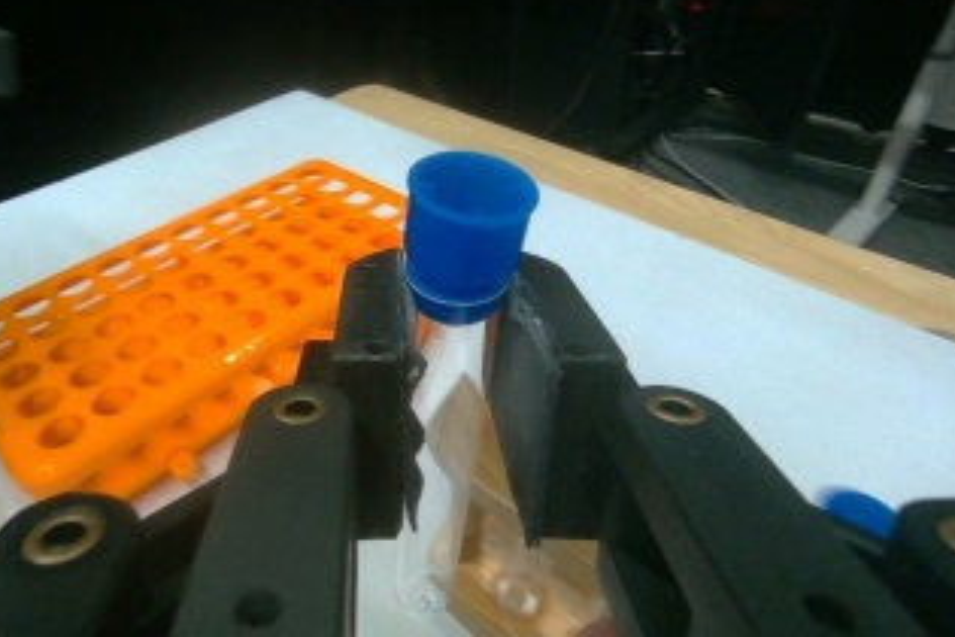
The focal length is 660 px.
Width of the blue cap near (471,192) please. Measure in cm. Around 1.3 cm across.
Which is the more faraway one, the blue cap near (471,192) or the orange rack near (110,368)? The orange rack.
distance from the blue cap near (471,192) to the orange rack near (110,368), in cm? About 25.4 cm apart.
